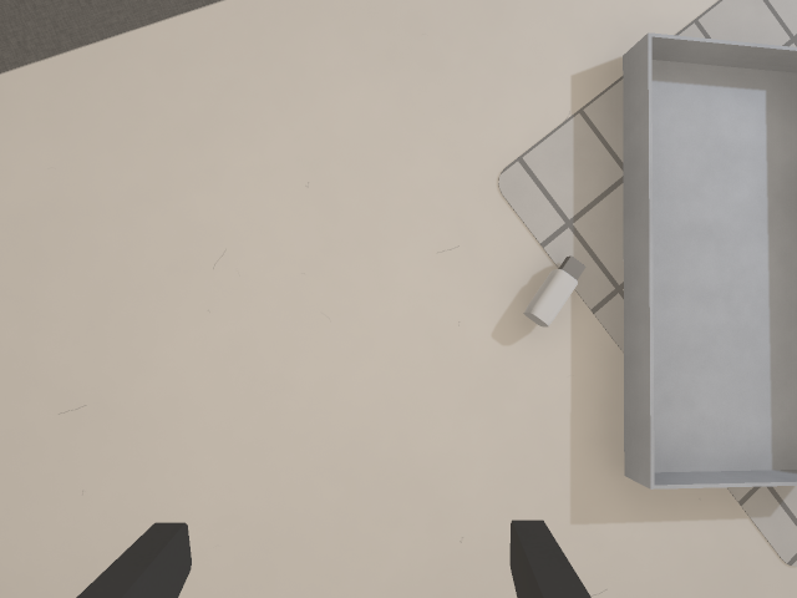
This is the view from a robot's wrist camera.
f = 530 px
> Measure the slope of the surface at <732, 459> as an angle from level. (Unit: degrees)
0
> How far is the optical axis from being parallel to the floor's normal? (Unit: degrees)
8
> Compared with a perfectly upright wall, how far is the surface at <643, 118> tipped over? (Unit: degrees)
2
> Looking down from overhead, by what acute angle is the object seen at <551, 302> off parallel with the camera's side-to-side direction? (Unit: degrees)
54
